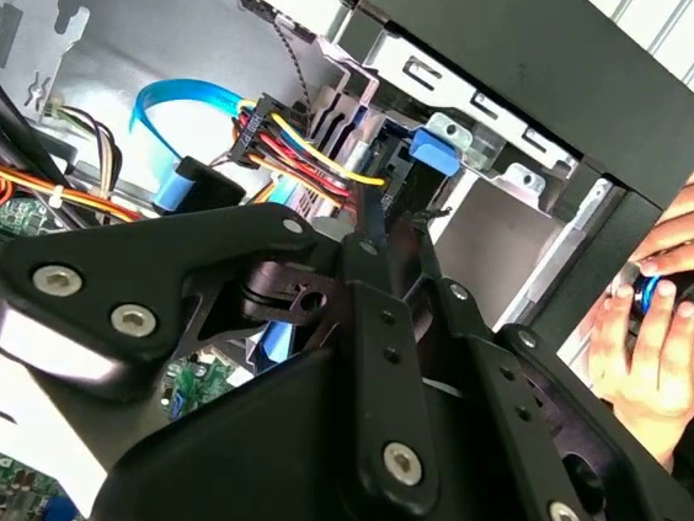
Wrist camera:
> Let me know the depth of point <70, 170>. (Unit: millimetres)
~289 millimetres.
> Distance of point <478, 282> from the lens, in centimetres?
~24 centimetres.
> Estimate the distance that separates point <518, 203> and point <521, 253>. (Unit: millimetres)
~29 millimetres.
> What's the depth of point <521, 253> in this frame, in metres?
~0.22 metres.
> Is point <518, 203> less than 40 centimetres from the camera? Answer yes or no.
Yes.
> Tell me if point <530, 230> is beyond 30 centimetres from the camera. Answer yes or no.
No.
